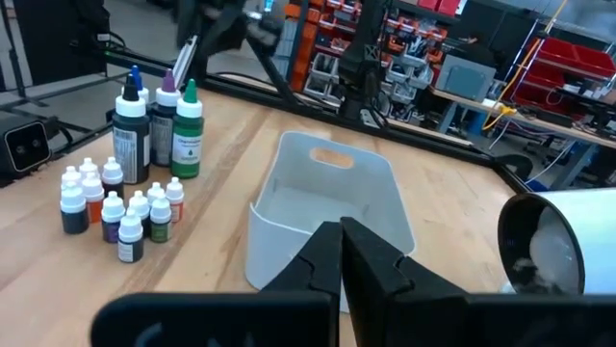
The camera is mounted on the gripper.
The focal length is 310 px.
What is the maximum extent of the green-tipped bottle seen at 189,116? About 11.9 cm
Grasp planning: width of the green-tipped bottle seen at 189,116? About 3.2 cm
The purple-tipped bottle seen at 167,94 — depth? About 35.9 cm
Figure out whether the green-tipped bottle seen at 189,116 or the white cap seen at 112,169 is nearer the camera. The white cap
